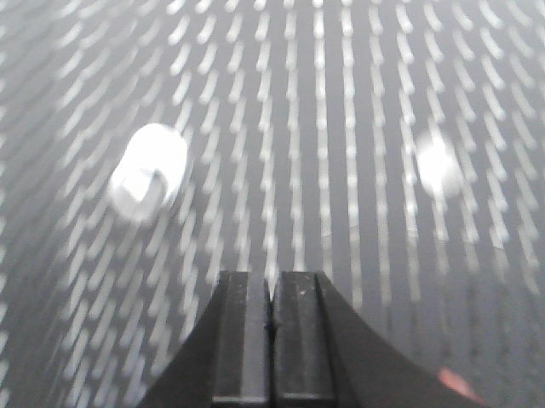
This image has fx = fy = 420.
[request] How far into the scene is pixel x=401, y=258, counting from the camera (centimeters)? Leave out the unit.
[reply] 23.2
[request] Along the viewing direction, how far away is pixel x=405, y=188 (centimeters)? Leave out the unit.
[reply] 23.6
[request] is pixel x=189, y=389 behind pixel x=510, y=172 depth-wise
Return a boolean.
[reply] False
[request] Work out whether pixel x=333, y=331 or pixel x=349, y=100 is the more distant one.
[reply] pixel x=349, y=100
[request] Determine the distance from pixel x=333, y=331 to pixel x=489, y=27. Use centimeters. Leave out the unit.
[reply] 23.0
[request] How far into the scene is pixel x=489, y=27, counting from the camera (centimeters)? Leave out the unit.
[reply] 24.1
